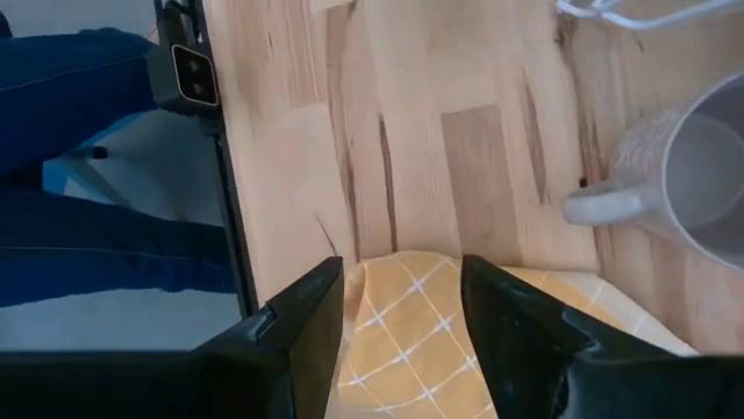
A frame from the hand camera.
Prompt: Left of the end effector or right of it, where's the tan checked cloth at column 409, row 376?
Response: Right.

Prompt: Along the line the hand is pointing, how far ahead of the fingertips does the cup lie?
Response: 15.2 centimeters.

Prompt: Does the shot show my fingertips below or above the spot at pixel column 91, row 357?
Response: Above.

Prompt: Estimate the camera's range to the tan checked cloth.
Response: 24.2 centimeters.

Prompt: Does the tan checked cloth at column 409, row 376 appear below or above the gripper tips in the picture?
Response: Below.

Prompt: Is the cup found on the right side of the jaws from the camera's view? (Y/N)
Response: Y.

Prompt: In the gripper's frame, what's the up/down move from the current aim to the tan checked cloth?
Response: Down: 13.0 centimeters.

